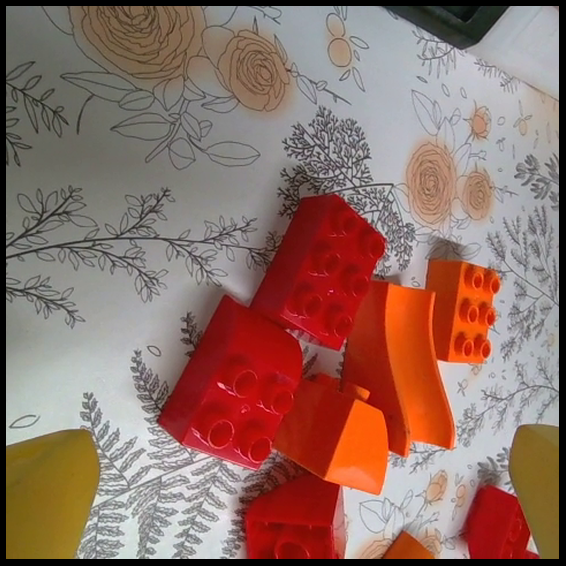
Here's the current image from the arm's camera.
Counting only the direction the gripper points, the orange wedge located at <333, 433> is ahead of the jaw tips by 5 cm.
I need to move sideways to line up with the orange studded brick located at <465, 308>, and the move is 8 cm to the right.
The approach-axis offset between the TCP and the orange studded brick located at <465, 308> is 11 cm.
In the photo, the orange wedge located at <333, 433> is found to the right of the gripper.
